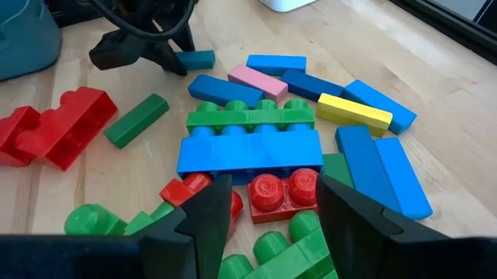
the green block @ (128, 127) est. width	25 mm
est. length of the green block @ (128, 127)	74 mm
